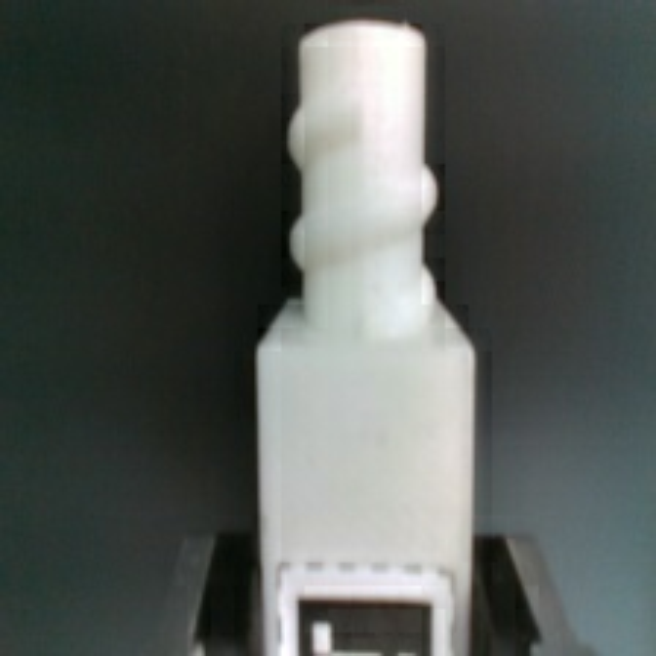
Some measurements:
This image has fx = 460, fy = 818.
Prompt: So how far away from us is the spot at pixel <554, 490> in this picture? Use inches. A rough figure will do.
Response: approximately 4 inches

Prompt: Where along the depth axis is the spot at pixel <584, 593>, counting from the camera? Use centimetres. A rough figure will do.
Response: approximately 11 centimetres

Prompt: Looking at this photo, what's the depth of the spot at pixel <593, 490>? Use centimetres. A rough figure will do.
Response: approximately 11 centimetres

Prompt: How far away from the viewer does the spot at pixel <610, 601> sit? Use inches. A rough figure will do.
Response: approximately 4 inches

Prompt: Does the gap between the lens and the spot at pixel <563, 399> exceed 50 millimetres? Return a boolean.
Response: true

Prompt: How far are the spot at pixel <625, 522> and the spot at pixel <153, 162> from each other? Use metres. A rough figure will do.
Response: approximately 0.12 metres

